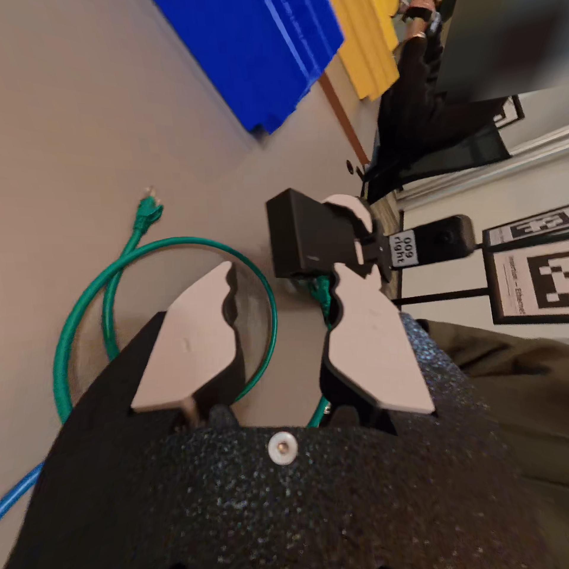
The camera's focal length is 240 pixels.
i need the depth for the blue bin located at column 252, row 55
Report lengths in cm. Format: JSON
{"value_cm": 24.3}

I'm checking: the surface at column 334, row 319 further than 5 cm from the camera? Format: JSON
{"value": true}

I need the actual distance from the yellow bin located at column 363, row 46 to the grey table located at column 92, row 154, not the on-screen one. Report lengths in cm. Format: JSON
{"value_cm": 68.8}

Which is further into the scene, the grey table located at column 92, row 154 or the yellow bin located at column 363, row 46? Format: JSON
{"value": "yellow bin"}

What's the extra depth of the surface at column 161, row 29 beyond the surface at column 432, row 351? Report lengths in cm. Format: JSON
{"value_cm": 16.6}

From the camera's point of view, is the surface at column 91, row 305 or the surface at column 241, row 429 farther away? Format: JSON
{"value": "surface at column 91, row 305"}

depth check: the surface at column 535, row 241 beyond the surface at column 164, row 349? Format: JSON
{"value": true}

